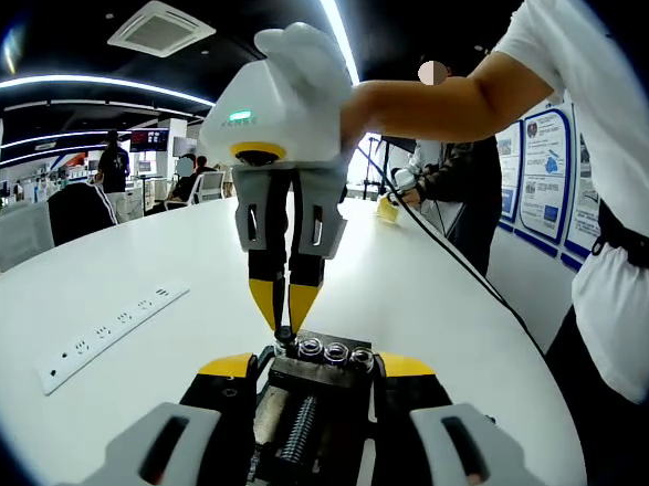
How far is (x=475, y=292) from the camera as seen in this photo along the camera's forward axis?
408 millimetres

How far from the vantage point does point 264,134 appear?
93 mm

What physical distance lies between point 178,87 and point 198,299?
5.268 metres

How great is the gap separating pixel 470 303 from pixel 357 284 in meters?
0.223

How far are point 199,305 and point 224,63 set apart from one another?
4.460 meters

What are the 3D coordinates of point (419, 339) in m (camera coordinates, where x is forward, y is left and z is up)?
(0.269, -0.125, -0.126)

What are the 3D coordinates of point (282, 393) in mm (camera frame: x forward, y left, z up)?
(154, 33, -119)

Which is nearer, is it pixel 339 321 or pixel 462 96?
pixel 462 96

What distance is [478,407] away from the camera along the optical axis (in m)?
0.153

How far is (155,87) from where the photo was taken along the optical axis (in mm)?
2816

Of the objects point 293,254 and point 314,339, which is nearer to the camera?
point 293,254

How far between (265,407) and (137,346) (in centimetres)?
18.0

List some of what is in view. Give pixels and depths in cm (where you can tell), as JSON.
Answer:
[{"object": "white power strip", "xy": [100, 335]}, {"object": "small dark rubber stopper", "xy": [280, 333], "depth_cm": 17.9}]

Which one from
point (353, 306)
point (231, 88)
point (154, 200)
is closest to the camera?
point (231, 88)

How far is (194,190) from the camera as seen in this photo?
7.987 feet

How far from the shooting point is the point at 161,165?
4198 mm

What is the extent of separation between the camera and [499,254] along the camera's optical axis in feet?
6.706

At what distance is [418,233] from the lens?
0.878 meters
